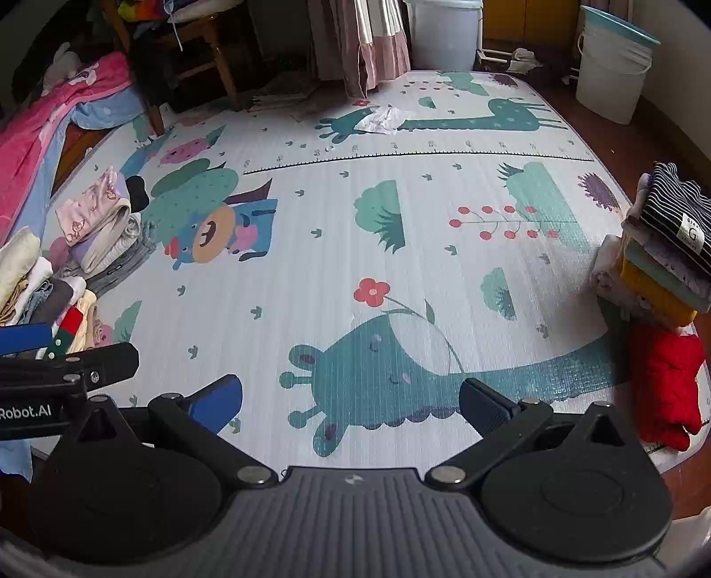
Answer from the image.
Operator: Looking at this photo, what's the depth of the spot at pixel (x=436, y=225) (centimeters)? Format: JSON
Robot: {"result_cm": 61.7}
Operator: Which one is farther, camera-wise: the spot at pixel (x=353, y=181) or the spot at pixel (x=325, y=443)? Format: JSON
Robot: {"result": "spot at pixel (x=353, y=181)"}
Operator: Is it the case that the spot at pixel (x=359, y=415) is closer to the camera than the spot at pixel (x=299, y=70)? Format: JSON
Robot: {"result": true}
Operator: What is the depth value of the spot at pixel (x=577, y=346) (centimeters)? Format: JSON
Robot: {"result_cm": 44.8}
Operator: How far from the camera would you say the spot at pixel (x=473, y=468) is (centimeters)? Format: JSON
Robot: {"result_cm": 6.0}
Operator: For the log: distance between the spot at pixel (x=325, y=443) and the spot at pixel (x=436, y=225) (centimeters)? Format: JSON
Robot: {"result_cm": 43.9}
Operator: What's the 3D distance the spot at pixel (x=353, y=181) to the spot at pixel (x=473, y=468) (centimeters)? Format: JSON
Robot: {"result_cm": 72.3}
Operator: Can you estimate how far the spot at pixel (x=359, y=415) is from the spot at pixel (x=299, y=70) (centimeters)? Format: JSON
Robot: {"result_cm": 135.5}
